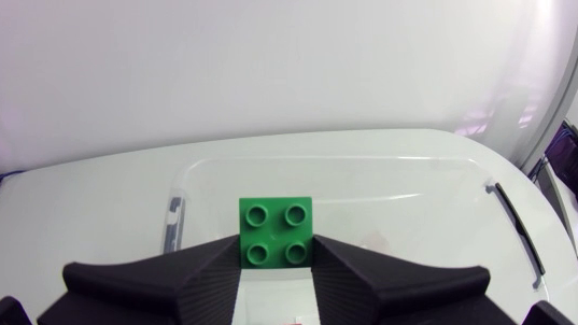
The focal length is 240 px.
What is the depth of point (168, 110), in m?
0.39
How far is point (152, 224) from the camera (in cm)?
31.2
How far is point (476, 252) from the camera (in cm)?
17.6
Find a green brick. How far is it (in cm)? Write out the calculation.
Pixel: (276, 221)
Edge pixels: (240, 233), (311, 232)
Size in pixels = √((311 − 240)² + (233 − 232)²) = 71 px
Actual size ≈ 3.0 cm
Distance = focal length × actual size ÷ size in pixels = 240 × 3.0 ÷ 71 = 10.1 cm
